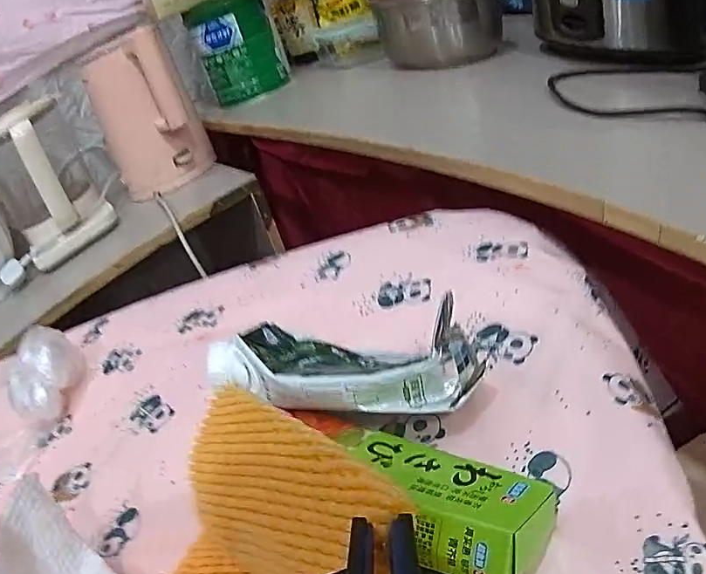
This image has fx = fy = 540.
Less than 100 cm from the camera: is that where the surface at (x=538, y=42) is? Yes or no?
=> yes
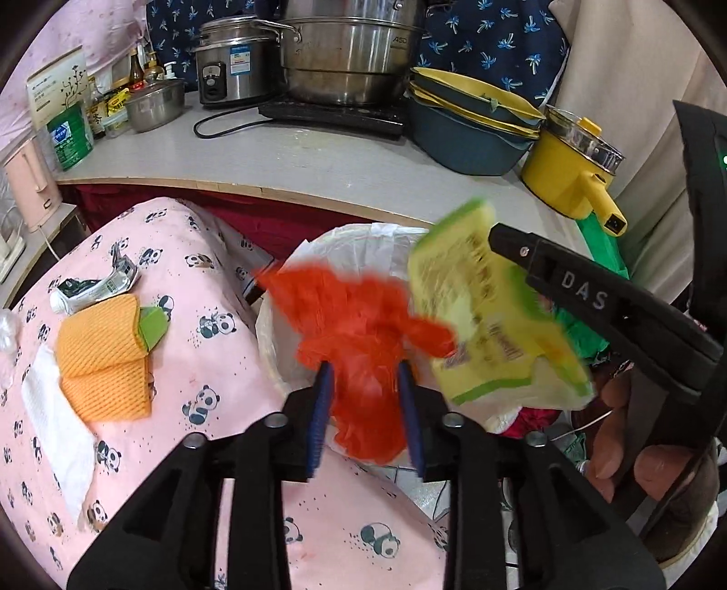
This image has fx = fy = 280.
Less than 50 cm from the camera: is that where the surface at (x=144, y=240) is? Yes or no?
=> yes
